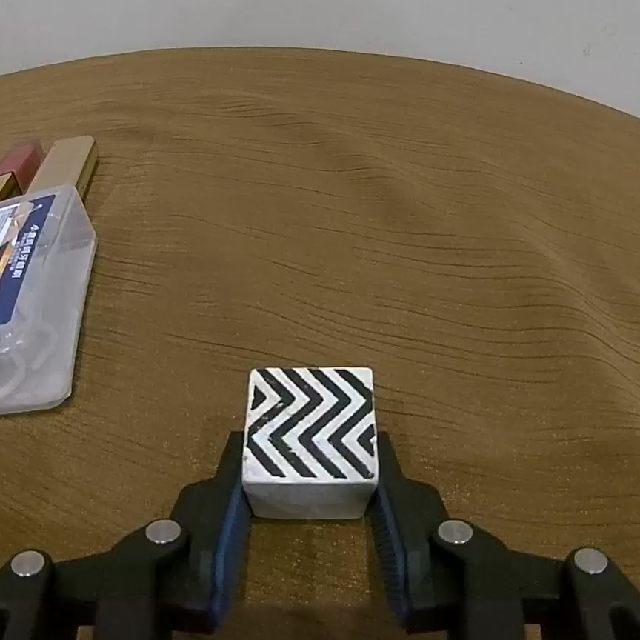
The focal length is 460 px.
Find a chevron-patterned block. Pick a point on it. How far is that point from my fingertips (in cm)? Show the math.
Where the fingertips would meet: at (315, 440), depth ≈ 12.9 cm
Chevron-patterned block: at (312, 418), depth ≈ 10.3 cm
Forward = object depth - fingertip depth = 10.3 - 12.9 = -2.6 cm
Right of the fingertips ≈ -0.1 cm
Down from the fingertips ≈ -1.3 cm
Straight-line distance = √(forward² + right² + down²) = √((-2.6)² + (-0.1)² + (-1.3)²) = 2.9 cm
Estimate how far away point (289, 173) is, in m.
0.227
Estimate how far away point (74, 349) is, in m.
0.152
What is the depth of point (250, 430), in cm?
10.2
